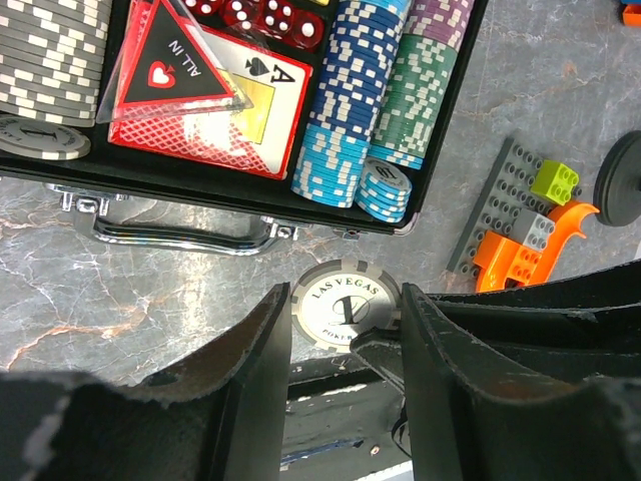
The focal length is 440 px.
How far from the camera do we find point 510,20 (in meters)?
0.325

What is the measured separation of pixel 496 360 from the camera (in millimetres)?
82

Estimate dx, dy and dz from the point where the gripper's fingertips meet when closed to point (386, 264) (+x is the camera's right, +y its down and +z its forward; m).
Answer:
(0.044, 0.000, 0.202)

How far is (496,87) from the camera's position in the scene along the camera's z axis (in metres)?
0.341

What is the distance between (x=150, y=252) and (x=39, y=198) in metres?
0.061

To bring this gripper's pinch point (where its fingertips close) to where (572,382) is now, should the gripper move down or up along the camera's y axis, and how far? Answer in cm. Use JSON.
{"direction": "down", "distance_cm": 2.6}

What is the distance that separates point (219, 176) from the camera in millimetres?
236

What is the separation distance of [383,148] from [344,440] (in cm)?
27.5

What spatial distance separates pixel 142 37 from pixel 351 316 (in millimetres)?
150

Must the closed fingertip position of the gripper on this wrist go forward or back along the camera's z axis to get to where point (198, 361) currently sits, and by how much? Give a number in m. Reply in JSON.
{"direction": "back", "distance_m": 0.063}

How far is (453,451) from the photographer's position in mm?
65

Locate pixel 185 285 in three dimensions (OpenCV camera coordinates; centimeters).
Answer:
(-8.5, 2.8, 28.2)

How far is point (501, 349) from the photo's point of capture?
0.476ft

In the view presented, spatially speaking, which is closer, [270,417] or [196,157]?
[270,417]

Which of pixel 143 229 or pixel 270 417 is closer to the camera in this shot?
pixel 270 417

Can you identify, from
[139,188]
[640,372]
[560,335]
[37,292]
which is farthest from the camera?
[37,292]

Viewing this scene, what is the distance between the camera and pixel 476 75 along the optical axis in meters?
0.329

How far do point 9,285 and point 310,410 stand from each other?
0.235 meters

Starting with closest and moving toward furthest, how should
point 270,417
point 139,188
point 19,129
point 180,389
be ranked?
point 180,389 → point 270,417 → point 19,129 → point 139,188

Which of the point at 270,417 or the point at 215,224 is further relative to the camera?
the point at 215,224

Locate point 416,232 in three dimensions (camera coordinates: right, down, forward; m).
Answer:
(0.079, -0.006, 0.355)

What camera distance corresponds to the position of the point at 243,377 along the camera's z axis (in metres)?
0.076

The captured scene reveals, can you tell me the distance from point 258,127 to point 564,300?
171 mm

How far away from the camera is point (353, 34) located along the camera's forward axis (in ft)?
0.757

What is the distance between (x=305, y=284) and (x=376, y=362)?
3.7 centimetres

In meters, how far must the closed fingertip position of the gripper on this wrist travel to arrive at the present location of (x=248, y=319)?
0.047

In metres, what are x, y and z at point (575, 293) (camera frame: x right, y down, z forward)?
(0.096, 0.020, 0.156)
